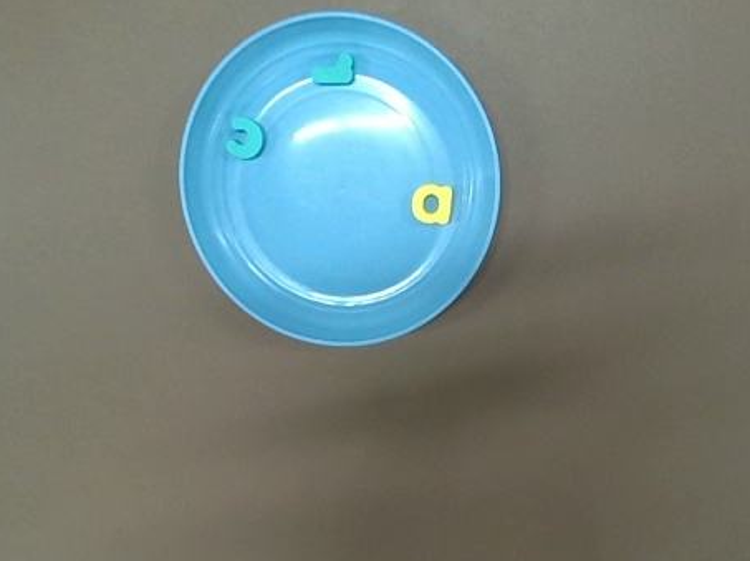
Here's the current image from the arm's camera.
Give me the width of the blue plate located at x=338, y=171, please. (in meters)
0.196
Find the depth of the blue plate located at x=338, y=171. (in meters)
0.407
